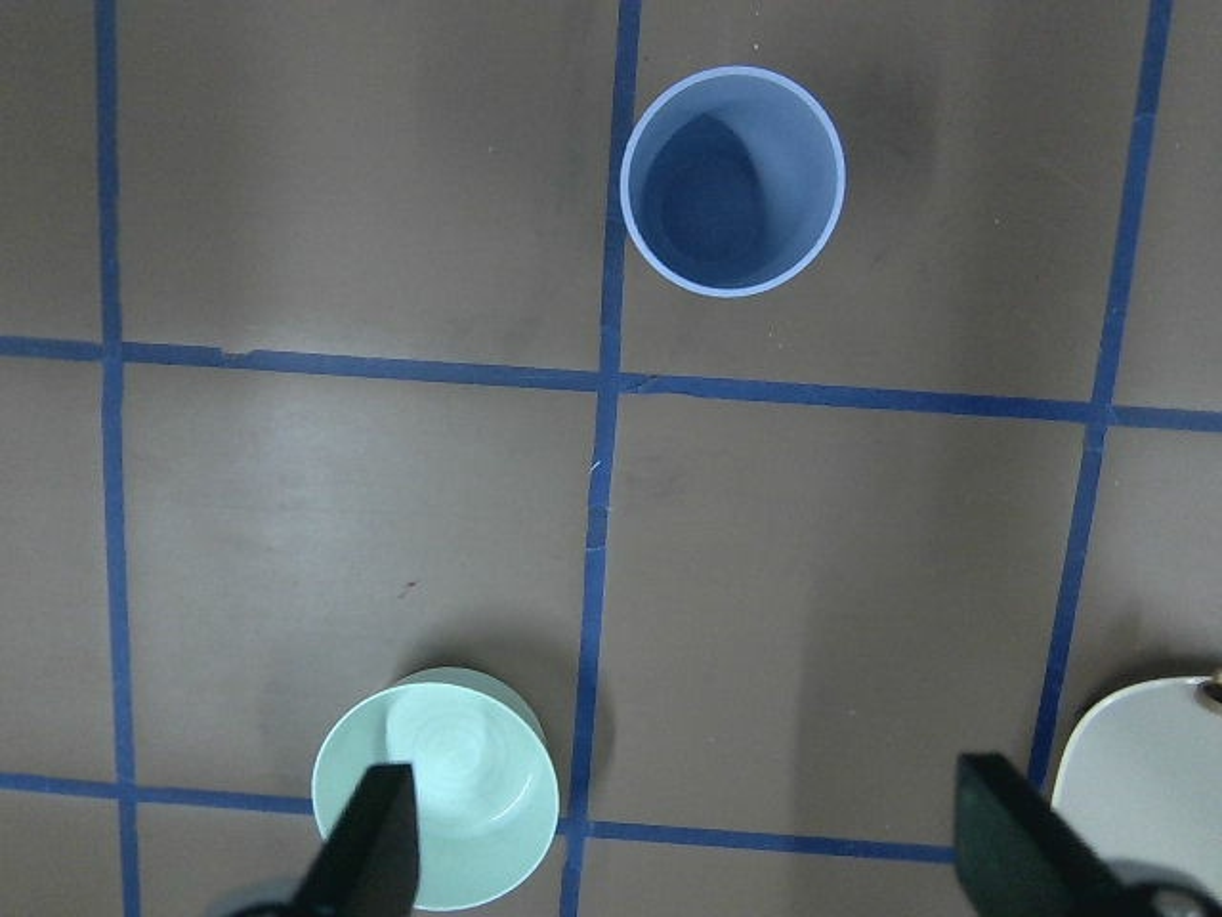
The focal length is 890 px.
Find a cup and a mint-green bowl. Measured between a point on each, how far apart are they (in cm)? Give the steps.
Cup: at (732, 172), depth ~ 40.7 cm
Mint-green bowl: at (468, 736), depth ~ 46.7 cm
Gap across the image ~ 30.6 cm
Depth gap = 46.7 - 40.7 = 6.0 cm
Straight-line distance = sqrt(gap across the image**2 + depth gap**2) = sqrt(30.6**2 + 6.0**2) = 31.2 cm
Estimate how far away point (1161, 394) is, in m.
0.423
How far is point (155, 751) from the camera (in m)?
0.476
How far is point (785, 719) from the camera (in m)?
0.460
